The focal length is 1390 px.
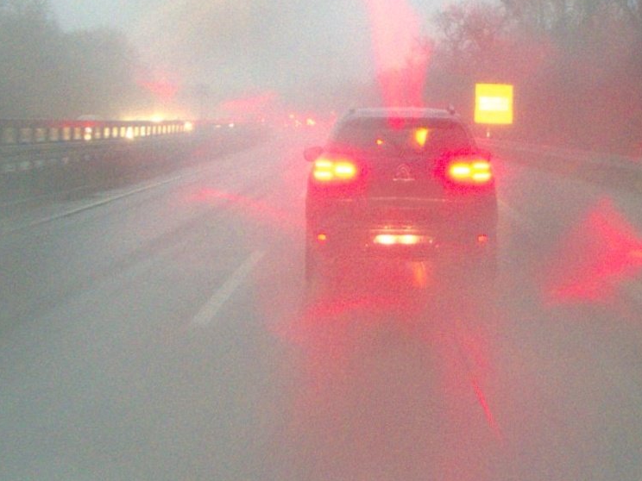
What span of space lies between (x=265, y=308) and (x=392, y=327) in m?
1.07

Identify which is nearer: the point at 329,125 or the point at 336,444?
the point at 336,444

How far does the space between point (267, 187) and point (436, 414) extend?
230 cm

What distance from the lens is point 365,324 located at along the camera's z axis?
11827mm

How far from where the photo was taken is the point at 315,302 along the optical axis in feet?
39.0

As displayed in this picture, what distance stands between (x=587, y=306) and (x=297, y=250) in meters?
2.51

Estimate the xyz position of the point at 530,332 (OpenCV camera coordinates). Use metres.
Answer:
(1.78, 0.75, 11.89)

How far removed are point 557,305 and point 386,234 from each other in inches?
61.5

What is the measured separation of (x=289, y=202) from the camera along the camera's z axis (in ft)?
39.2

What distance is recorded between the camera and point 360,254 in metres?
11.9

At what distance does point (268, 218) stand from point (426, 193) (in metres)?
1.35

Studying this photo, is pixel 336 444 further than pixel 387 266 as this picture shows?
No

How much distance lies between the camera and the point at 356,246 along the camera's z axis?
38.9 ft

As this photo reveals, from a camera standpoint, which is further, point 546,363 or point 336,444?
point 546,363

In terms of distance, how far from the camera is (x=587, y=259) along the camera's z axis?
11.9 meters

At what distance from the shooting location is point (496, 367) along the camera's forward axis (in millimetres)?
11915

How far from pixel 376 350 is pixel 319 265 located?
836 millimetres

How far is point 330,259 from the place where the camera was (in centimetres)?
1193

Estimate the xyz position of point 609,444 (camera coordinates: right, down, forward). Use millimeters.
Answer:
(1460, 985, 7051)

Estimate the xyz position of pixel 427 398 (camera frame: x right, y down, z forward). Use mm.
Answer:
(900, 1268, 11848)

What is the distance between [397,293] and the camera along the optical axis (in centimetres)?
1176
